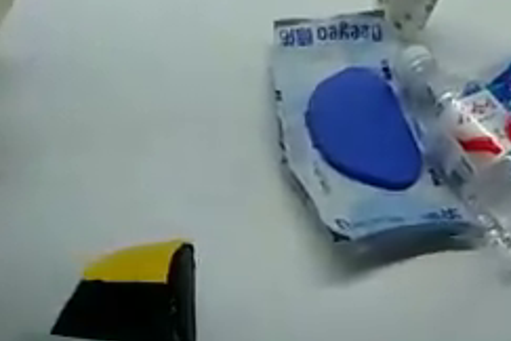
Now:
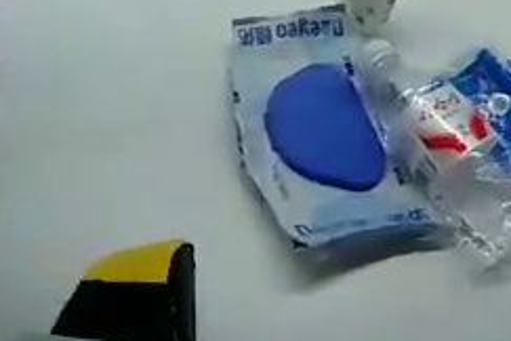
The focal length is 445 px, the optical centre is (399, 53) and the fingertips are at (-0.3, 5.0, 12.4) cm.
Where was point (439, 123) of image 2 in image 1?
[476, 127]
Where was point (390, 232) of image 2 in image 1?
[425, 229]
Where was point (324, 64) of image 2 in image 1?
[363, 67]
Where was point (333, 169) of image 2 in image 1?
[371, 168]
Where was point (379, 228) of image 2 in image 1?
[415, 225]
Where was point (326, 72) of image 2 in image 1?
[365, 75]
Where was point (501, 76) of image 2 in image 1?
out of view
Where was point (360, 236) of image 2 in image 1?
[398, 232]
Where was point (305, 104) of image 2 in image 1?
[345, 104]
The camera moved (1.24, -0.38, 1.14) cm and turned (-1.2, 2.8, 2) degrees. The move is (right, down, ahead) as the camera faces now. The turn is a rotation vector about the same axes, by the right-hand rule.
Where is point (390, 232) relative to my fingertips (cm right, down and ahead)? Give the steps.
In image 1: (425, 229)
Lens distortion: too large to triangulate
Estimated depth ≈ 24.1 cm
Right of the camera ≈ -0.6 cm
Down from the camera ≈ 10.3 cm
From the fingertips = (right, down, depth) - fingertips = (-0.6, 10.3, 24.1) - (-0.3, 5.0, 12.4) = (-0.3, 5.3, 11.7) cm
Would the fingertips close on that exact spot? no
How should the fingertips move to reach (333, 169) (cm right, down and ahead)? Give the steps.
In image 1: (371, 168)
Lens distortion: too large to triangulate
Estimated depth ≈ 27.8 cm
Right of the camera ≈ -4.3 cm
Down from the camera ≈ 7.5 cm
From the fingertips = (right, down, depth) - fingertips = (-4.3, 7.5, 27.8) - (-0.3, 5.0, 12.4) = (-4.0, 2.5, 15.4) cm
Would the fingertips close on that exact spot? no
